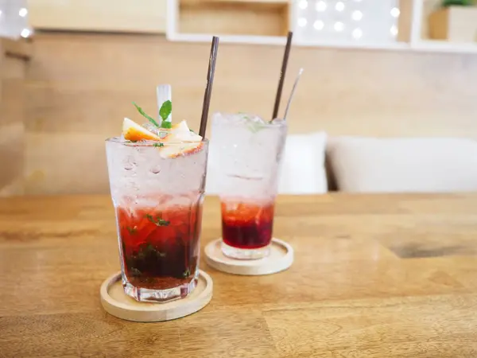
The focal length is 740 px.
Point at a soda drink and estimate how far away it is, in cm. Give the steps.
Position in the image: (246, 180)
Edge pixels: (246, 114), (247, 258)
Span in pixels = √((247 − 246)² + (258 − 114)²) = 144 px
Physical span ≈ 14.9 cm
Distance = focal length × physical span ÷ span in pixels = 740 × 14.9 ÷ 144 = 76.6 cm
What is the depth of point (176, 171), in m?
0.644
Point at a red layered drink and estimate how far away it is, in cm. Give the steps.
Position in the image: (157, 204)
Edge pixels: (159, 300), (164, 103)
Span in pixels = √((164 − 159)² + (300 − 103)²) = 197 px
Physical span ≈ 17.5 cm
Distance = focal length × physical span ÷ span in pixels = 740 × 17.5 ÷ 197 = 65.7 cm
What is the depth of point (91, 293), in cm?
67.8
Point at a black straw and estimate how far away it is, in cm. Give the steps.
Position in the image: (208, 86)
Edge pixels: (202, 137), (215, 36)
Span in pixels = √((215 − 202)² + (137 − 36)²) = 102 px
Physical span ≈ 9.2 cm
Distance = focal length × physical span ÷ span in pixels = 740 × 9.2 ÷ 102 = 66.7 cm
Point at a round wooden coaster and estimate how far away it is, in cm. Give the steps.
Position in the image: (153, 309)
Edge pixels: (101, 303), (210, 300)
Span in pixels = √((210 − 101)² + (303 − 300)²) = 109 px
Physical span ≈ 9.4 cm
Distance = focal length × physical span ÷ span in pixels = 740 × 9.4 ÷ 109 = 63.8 cm
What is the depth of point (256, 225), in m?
0.770
